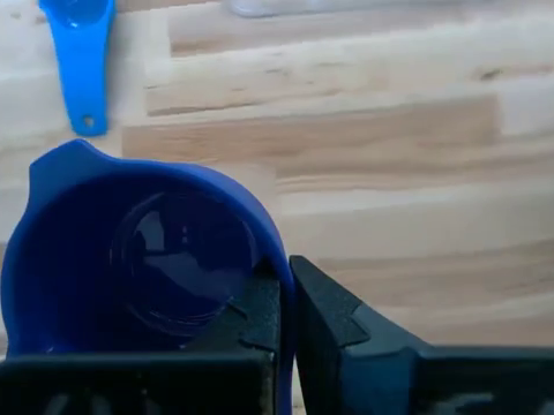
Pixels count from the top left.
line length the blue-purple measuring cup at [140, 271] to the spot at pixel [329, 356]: 0.091 m
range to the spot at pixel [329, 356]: 0.065 m
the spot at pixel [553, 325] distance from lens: 0.282 m
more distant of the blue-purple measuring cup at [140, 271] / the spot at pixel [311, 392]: the blue-purple measuring cup at [140, 271]
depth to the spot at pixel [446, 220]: 0.287 m
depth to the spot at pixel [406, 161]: 0.290 m
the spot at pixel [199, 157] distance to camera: 0.289 m
